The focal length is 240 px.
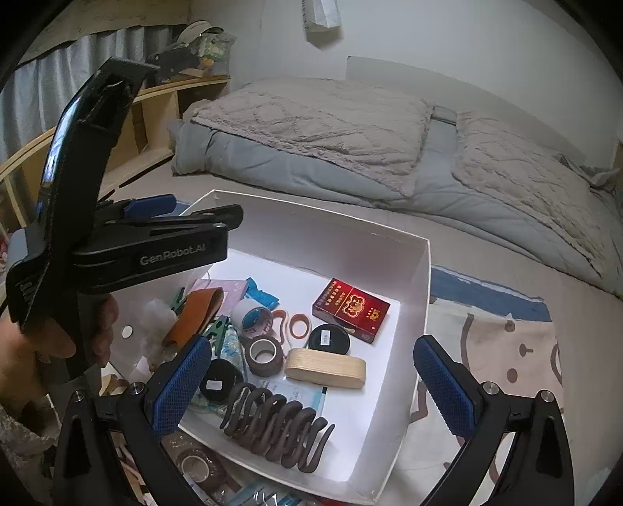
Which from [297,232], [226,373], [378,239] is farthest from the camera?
[297,232]

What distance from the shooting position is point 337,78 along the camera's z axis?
28.71 inches

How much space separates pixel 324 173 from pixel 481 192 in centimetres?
41.5

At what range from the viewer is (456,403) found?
0.065m

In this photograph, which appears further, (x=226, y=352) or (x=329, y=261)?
(x=329, y=261)

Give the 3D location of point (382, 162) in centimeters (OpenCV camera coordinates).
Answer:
(17.0, -25.9, 53.4)

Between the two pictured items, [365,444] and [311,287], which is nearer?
[365,444]

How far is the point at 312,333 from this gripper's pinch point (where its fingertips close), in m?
0.154

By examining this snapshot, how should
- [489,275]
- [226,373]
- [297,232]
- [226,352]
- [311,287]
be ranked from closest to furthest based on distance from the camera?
[226,373] → [226,352] → [297,232] → [311,287] → [489,275]

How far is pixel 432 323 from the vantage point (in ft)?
0.965

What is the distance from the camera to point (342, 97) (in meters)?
0.624

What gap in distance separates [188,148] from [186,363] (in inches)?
28.36

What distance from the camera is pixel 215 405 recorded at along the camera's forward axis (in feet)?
0.676

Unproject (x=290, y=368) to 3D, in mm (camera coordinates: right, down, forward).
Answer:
(-23, 101, 226)

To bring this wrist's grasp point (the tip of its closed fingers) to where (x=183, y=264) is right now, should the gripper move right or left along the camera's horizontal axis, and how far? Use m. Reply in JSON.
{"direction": "left", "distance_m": 0.064}

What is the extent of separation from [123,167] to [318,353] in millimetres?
995

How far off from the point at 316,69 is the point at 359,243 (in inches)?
34.93

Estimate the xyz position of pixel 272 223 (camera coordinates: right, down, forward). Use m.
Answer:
(-0.056, -0.062, 0.325)

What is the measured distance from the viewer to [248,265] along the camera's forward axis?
374 millimetres

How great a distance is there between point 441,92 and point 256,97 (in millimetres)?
667

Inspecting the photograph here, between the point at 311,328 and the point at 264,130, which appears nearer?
the point at 311,328

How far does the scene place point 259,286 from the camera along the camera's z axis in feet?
1.130

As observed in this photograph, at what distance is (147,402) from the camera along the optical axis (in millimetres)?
58

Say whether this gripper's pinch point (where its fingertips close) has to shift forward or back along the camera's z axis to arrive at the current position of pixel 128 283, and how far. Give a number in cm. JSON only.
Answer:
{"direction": "back", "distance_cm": 4.8}

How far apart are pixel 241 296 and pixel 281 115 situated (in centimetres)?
53.4

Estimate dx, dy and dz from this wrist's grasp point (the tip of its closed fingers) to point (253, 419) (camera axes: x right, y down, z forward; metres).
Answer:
(-0.053, 0.096, 0.046)

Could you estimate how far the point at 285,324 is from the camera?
29.3 centimetres
